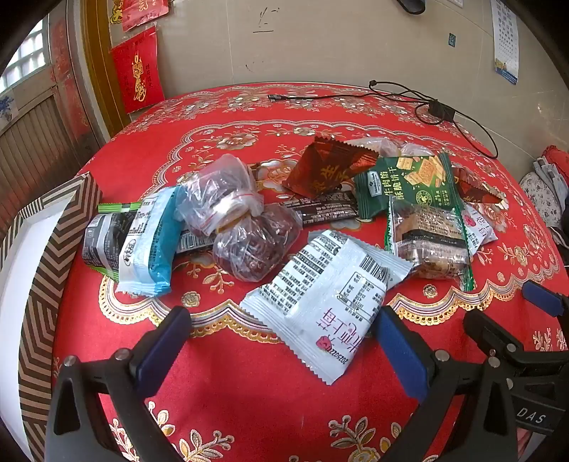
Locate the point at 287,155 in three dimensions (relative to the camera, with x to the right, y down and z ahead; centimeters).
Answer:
(0.6, -9.1, 21.0)

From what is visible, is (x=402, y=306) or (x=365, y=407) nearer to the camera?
(x=365, y=407)

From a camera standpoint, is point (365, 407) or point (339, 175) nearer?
point (365, 407)

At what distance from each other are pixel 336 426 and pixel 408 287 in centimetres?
9.4

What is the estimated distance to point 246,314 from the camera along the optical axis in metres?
0.115

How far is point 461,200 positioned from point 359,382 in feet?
0.581

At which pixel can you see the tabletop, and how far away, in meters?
[249, 409], 0.084 meters

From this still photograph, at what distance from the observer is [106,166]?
9.25 inches

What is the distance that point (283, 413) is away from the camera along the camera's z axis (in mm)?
83

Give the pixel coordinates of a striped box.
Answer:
(39, 270)

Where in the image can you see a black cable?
[427, 103]

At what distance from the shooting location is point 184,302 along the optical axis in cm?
11.8

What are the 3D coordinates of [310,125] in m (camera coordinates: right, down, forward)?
(0.040, -0.161, 0.261)

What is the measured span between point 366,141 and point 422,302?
5.51 inches

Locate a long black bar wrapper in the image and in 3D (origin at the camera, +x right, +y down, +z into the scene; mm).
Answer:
(320, 211), at (28, -23, 152)

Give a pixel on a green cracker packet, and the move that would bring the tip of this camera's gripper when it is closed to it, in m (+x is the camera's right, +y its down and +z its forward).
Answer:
(409, 181), offset (0.101, -0.084, 0.015)

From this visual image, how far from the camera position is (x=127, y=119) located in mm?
493

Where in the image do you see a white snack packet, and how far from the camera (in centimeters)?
(320, 302), 10.0 centimeters

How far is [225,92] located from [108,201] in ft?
1.283

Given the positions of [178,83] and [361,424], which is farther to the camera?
[178,83]

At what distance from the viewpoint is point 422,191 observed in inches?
5.55

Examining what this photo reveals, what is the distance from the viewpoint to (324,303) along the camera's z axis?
10.0 centimetres

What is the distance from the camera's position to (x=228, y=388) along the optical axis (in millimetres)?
90
